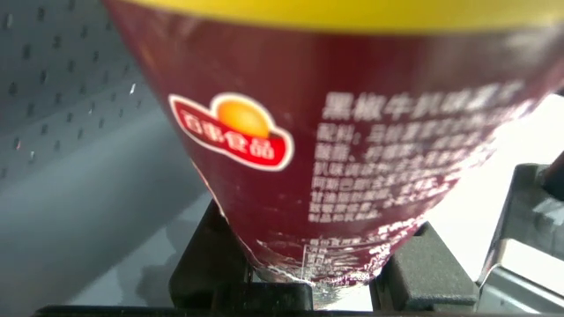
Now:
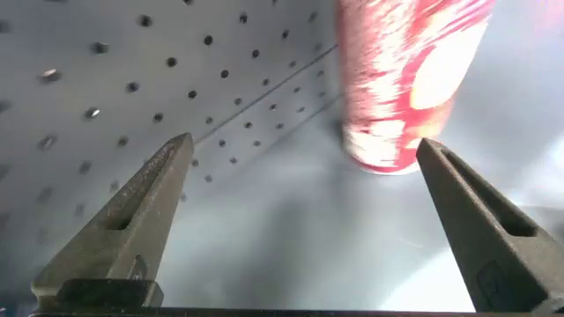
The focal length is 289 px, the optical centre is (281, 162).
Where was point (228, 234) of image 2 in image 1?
[118, 151]
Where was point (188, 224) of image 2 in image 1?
[86, 147]
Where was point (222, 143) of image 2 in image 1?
[115, 94]
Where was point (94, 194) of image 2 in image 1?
[16, 109]
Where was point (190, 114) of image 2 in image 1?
[94, 67]
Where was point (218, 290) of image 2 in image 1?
[111, 179]
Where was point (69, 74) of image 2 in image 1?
[19, 20]
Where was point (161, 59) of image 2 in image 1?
[80, 26]
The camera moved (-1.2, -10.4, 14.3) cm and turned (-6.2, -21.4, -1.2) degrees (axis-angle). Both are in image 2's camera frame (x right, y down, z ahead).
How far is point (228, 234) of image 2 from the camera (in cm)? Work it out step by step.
Same point in image 1: (118, 151)
Lens distortion: small
Without the rotation = (118, 151) rotated by (6.2, 21.4, 1.2) degrees = (240, 120)
Disparity in y = 120 - 234 = -114 px
Pixels from centre = 120 - 162 = -42 px
Depth = (focal length × move down - pixels from centre × move ahead) / disparity = (289 × (-10.4) - (-42) × 14.3) / (-114) = (-3005.6 - (-600.6)) / (-114) = -2405 / (-114) = 21.1 cm
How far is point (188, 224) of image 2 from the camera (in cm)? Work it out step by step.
Same point in image 1: (86, 147)
Lens distortion: small
Without the rotation = (86, 147) rotated by (6.2, 21.4, 1.2) degrees = (216, 117)
Disparity in y = 117 - 224 = -107 px
Pixels from centre = 117 - 162 = -45 px
Depth = (focal length × move down - pixels from centre × move ahead) / disparity = (289 × (-10.4) - (-45) × 14.3) / (-107) = (-3005.6 - (-643.5)) / (-107) = -2362.1 / (-107) = 22.1 cm
